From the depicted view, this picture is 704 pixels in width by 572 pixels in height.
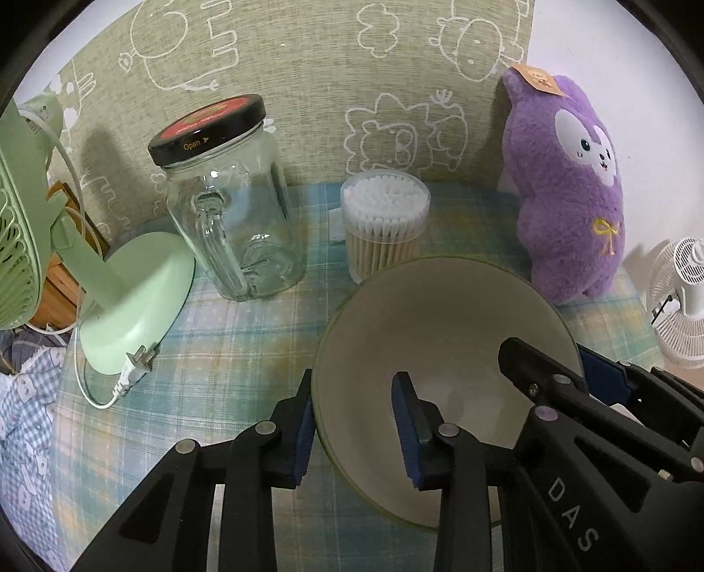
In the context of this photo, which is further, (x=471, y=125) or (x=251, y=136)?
(x=471, y=125)

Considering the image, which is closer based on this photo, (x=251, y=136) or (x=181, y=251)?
(x=251, y=136)

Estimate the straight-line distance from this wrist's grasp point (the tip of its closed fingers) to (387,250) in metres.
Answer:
0.081

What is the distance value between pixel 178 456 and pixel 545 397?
118mm

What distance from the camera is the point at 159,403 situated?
159mm

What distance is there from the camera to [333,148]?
0.233 metres

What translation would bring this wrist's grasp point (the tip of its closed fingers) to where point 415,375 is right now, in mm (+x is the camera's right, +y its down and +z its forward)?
(33, 2, 8)

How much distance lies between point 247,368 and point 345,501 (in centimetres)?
11.0

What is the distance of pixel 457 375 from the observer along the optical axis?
14.0 cm

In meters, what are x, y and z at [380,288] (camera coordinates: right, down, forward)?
(0.012, -0.008, 0.124)

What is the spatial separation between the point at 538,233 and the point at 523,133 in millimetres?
82

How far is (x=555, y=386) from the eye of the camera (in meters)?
0.068

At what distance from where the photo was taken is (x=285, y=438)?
0.074m

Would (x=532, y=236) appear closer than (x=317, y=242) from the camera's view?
Yes

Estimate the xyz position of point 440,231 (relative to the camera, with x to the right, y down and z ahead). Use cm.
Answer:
(8.0, -7.1, 23.8)

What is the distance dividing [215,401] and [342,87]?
0.272 m

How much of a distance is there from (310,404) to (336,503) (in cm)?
8.5

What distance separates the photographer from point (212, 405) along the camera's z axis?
0.160 metres

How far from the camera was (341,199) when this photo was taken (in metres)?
0.160

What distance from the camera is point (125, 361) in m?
0.163

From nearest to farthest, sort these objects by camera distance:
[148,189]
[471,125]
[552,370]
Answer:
1. [552,370]
2. [471,125]
3. [148,189]

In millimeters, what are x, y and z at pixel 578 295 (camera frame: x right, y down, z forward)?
(199, -11, 180)

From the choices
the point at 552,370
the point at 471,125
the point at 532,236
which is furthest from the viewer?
the point at 471,125

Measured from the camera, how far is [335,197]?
257 millimetres

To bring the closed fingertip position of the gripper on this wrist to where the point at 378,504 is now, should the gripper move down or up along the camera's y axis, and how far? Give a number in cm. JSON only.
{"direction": "down", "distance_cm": 3.3}

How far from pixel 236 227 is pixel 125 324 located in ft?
0.519

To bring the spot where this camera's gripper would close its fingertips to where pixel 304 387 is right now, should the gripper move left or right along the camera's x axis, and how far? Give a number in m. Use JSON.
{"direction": "left", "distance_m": 0.020}
